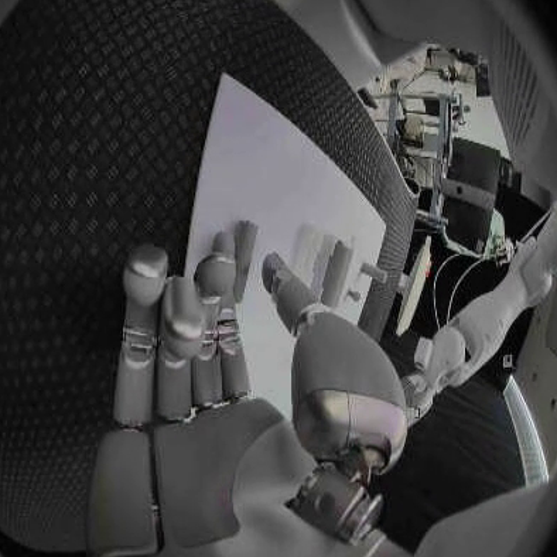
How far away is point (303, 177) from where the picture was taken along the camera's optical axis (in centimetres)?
17.2

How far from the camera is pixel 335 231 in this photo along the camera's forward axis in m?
0.232

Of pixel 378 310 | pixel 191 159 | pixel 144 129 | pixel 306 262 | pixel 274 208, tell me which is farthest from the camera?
pixel 378 310

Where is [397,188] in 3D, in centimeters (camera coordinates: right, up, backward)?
(28.6, 17.0, -39.1)

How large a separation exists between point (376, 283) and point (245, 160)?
16.26 inches

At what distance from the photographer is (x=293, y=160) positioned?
0.520 feet

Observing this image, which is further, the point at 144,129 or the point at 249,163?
the point at 249,163

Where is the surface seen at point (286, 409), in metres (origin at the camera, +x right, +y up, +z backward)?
(0.017, -0.173, -0.286)

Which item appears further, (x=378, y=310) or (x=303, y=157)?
(x=378, y=310)

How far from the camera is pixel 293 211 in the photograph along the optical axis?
175mm

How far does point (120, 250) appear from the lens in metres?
0.091

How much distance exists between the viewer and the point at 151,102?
7.9 centimetres

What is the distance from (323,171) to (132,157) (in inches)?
6.81

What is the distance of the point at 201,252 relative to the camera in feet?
0.408

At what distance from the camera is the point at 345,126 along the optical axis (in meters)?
0.200

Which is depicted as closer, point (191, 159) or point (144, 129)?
point (144, 129)

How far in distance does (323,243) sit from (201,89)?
0.565 ft

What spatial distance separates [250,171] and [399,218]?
474 mm

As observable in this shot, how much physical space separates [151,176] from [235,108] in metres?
0.068

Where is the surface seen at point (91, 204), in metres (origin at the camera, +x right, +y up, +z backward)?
(-0.106, 0.037, -0.072)

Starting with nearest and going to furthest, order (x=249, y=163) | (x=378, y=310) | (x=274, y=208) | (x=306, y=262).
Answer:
(x=249, y=163)
(x=274, y=208)
(x=306, y=262)
(x=378, y=310)

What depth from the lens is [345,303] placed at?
1.026 feet

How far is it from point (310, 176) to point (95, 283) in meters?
0.193
